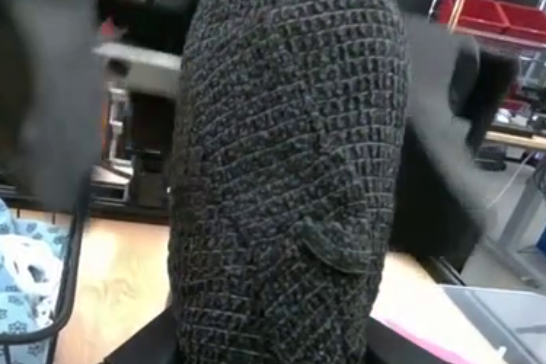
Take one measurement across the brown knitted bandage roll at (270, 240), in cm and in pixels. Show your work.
True span ≈ 3.6 cm
Edge pixels: (172, 229), (384, 254)
Span in pixels = √((384 - 172)² + (254 - 229)²) = 213 px
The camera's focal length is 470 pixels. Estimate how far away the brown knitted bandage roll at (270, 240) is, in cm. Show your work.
Distance from the camera = focal length · true span / span in pixels = 470 · 3.6 / 213 = 7.9 cm
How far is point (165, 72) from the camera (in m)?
0.138
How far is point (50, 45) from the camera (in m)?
0.107
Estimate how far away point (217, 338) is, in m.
0.077
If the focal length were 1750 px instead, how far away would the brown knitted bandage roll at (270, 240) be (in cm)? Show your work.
Distance from the camera = focal length · true span / span in pixels = 1750 · 3.6 / 213 = 29.6 cm
